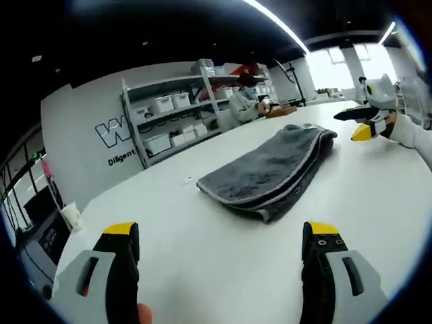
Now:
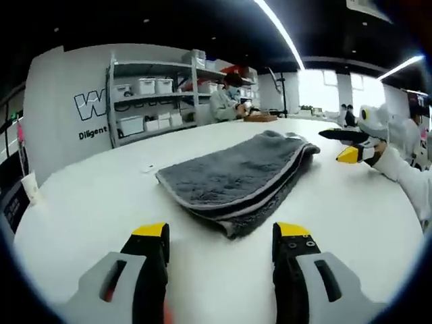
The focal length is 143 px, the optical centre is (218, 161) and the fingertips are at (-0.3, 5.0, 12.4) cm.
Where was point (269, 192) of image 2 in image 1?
[294, 180]
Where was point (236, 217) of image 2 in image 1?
[269, 205]
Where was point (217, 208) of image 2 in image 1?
[253, 200]
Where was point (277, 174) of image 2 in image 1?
[299, 164]
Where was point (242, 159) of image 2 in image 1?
[268, 156]
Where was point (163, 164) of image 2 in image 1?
[200, 173]
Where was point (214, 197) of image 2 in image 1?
[250, 192]
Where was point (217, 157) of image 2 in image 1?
[246, 159]
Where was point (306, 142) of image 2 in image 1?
[322, 129]
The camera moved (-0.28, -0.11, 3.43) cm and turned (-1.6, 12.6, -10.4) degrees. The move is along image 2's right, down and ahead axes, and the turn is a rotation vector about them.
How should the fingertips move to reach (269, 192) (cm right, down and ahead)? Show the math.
In image 1: (294, 180)
Lens distortion: too large to triangulate
Estimated depth ≈ 16.0 cm
Right of the camera ≈ 6.1 cm
Down from the camera ≈ 3.7 cm
From the fingertips = (right, down, depth) − fingertips = (6.1, 3.7, 16.0) − (-0.3, 5.0, 12.4) = (6.4, -1.3, 3.6) cm
If I closed now, would that point be between the fingertips? no
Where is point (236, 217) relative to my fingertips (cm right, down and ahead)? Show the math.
In image 1: (269, 205)
Lens distortion: too large to triangulate
Estimated depth ≈ 12.9 cm
Right of the camera ≈ 1.7 cm
Down from the camera ≈ 5.4 cm
From the fingertips = (right, down, depth) − fingertips = (1.7, 5.4, 12.9) − (-0.3, 5.0, 12.4) = (2.0, 0.4, 0.5) cm
If I closed now, would that point be between the fingertips? yes
